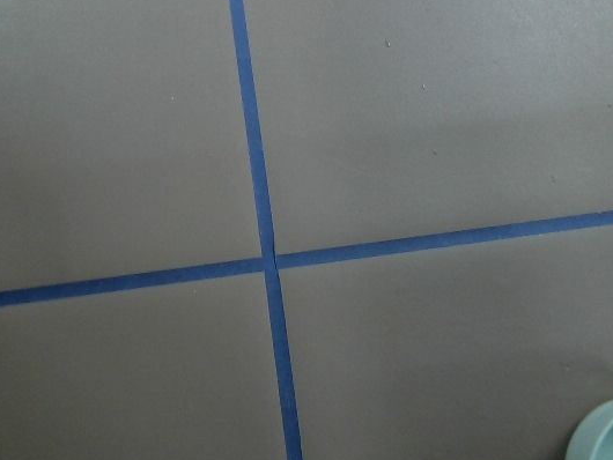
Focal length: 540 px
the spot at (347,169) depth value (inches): 14
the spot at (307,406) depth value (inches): 14
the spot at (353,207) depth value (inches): 14
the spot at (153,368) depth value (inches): 14
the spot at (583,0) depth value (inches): 15
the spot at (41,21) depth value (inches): 14
